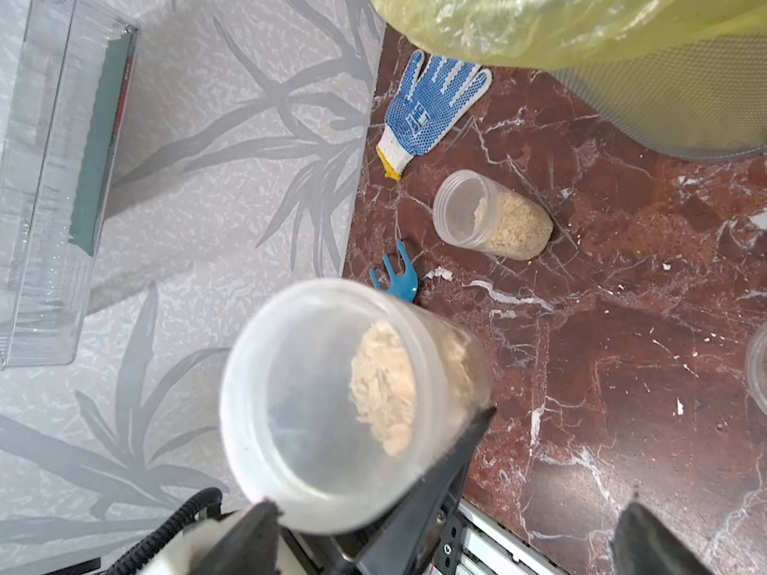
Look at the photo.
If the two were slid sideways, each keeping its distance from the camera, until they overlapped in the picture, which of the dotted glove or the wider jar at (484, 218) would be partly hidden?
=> the dotted glove
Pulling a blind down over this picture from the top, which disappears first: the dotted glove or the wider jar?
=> the dotted glove
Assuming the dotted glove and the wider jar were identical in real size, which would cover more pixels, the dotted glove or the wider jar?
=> the wider jar
